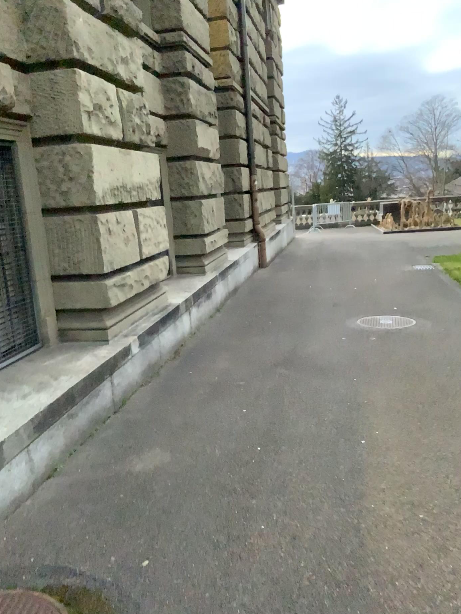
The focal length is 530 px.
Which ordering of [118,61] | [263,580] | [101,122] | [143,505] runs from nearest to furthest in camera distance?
[263,580]
[143,505]
[101,122]
[118,61]

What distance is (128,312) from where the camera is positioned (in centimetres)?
480

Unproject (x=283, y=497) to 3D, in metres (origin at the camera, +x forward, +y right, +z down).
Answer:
(2.72, 0.27, 0.96)

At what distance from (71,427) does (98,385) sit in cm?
47

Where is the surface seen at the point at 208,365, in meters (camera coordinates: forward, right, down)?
(4.88, -0.20, 0.53)

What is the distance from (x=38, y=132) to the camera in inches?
151

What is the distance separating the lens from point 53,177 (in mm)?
3977

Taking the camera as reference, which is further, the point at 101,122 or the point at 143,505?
the point at 101,122

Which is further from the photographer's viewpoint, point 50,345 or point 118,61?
point 118,61

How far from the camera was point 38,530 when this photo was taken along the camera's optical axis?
8.24ft

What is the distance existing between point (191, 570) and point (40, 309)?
2.50 m

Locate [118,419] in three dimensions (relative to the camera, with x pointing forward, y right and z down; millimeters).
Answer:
(3713, -776, 784)

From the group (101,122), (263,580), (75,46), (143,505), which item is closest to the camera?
(263,580)

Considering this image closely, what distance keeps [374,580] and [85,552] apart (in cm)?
121

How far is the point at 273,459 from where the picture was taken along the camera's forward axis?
311 centimetres

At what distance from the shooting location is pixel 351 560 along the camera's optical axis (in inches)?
88.1

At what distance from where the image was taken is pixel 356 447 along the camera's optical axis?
3.22 meters

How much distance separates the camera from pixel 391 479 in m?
2.83

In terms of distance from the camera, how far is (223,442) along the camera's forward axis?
3.35 meters

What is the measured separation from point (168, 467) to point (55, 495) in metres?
0.62

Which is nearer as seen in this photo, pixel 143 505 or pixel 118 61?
pixel 143 505

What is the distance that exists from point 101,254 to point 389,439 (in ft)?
8.12

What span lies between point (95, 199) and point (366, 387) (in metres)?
2.58
